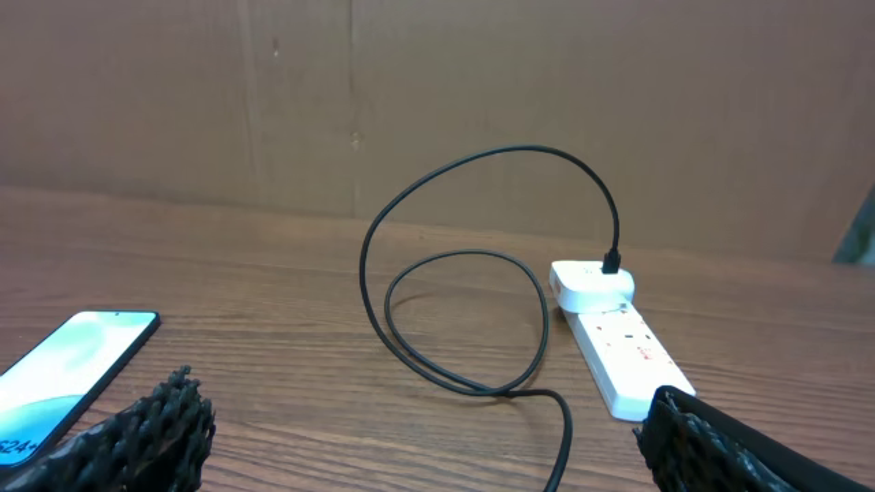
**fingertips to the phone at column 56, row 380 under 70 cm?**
Yes

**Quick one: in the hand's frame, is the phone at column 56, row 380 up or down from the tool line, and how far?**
15.4 cm down

